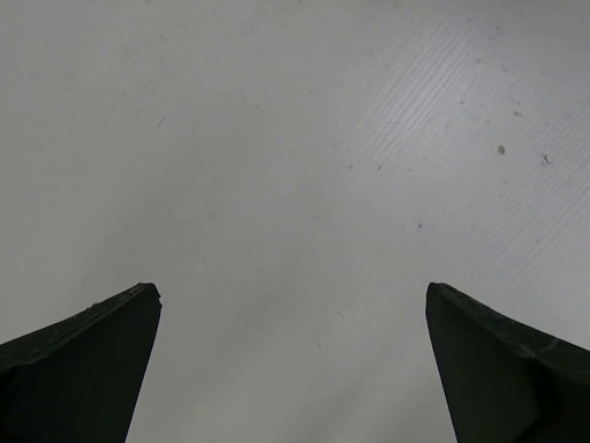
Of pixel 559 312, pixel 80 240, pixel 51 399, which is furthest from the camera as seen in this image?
pixel 80 240

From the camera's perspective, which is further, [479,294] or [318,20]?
[318,20]

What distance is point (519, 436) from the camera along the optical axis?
83mm

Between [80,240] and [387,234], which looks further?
[80,240]

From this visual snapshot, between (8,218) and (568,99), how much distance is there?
0.450m

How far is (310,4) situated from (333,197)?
14.1cm

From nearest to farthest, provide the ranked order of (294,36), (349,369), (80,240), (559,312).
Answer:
1. (559,312)
2. (349,369)
3. (294,36)
4. (80,240)

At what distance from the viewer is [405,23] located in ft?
1.023

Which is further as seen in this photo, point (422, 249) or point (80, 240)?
point (80, 240)

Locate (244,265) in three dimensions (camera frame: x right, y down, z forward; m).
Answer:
(-0.037, 0.033, 0.339)

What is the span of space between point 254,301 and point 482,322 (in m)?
0.247

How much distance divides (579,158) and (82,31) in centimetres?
39.2

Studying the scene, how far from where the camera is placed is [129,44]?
0.375 metres

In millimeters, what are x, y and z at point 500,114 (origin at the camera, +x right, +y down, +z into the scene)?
(133, -69, 291)

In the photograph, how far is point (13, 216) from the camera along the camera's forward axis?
40.3cm

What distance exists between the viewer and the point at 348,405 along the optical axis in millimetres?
312

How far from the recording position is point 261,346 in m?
0.332

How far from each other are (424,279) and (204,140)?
194 millimetres

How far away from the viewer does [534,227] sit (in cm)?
28.3

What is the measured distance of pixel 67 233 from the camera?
15.19 inches

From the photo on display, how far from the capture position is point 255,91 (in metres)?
0.342

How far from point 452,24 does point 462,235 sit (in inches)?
5.54

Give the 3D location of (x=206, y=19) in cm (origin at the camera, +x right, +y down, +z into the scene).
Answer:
(-6.8, -15.6, 35.5)
